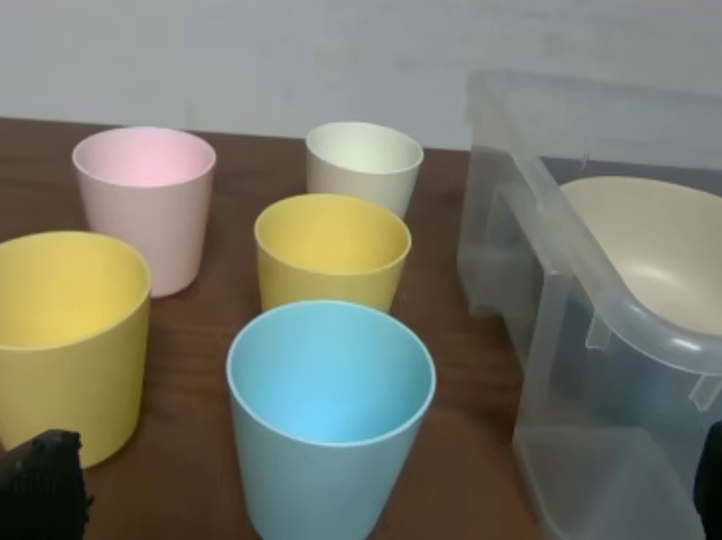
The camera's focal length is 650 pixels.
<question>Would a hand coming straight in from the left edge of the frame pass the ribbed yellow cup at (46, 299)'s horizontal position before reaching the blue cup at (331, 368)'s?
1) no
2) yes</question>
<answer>2</answer>
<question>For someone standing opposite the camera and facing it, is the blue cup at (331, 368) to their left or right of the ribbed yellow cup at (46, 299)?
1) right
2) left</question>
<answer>2</answer>
